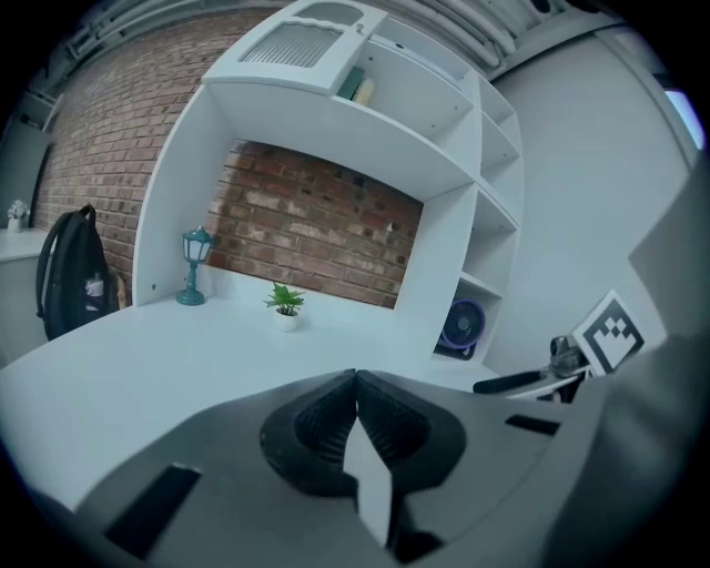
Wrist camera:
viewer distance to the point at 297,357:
306 millimeters
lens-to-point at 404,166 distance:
422 millimeters
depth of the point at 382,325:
625 millimeters
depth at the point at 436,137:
522 millimeters
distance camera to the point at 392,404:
71 millimeters
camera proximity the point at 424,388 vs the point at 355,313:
the point at 424,388
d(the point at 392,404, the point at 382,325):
569 millimeters
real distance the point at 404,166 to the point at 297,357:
566 millimeters
